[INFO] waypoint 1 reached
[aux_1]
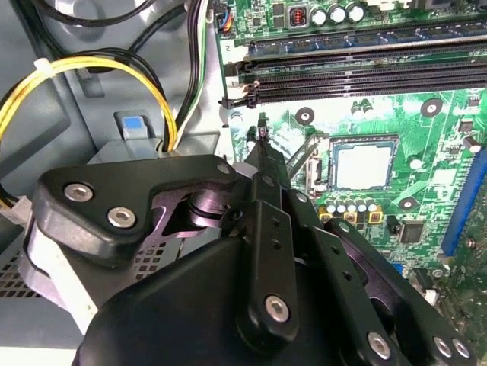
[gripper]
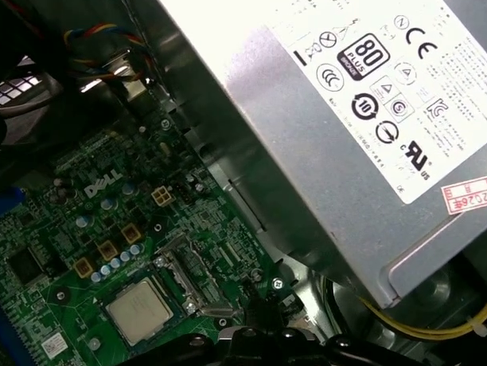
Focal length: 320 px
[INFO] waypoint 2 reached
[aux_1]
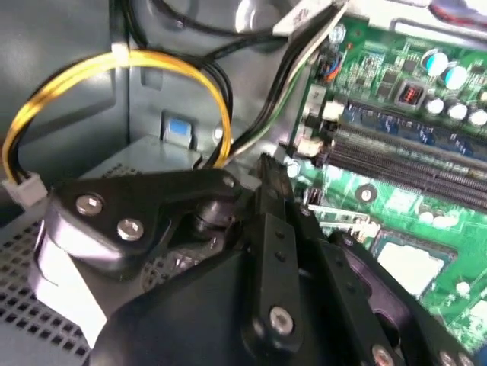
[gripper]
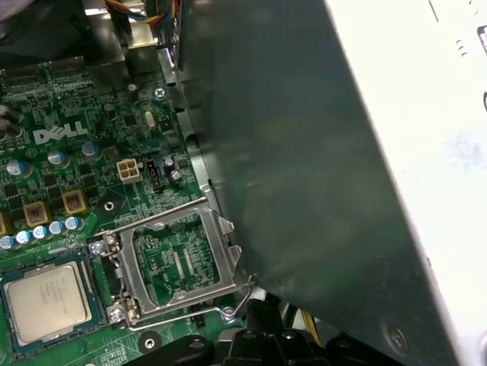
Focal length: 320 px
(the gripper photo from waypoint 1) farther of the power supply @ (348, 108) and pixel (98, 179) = pixel (98, 179)
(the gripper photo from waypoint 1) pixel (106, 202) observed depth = 20.5 centimeters
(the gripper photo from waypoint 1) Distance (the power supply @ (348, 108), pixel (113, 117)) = 15.2 centimeters
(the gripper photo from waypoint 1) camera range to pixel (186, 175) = 21.3 centimeters
